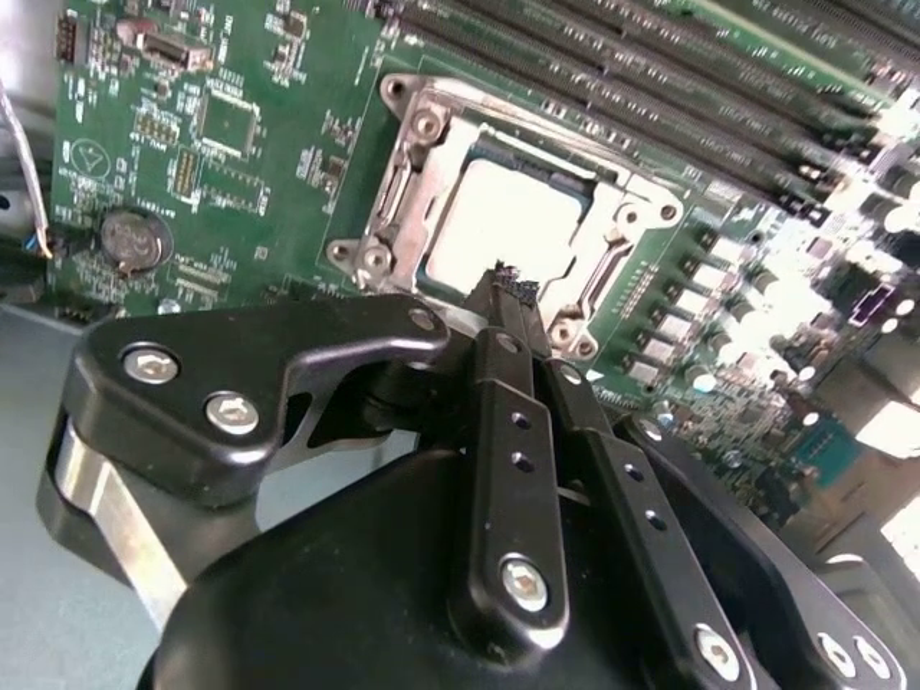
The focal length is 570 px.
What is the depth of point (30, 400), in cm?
17.6
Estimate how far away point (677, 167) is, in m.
0.177
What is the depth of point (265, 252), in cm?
19.7
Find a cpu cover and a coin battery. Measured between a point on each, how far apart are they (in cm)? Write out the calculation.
Cpu cover: pixel (611, 252), depth ≈ 18.7 cm
Coin battery: pixel (127, 239), depth ≈ 18.9 cm
Gap across the image ≈ 16.1 cm
Depth gap = 18.9 - 18.7 = 0.2 cm
Straight-line distance = √(gap across the image² + depth gap²) = √(16.1² + 0.2²) = 16.1 cm
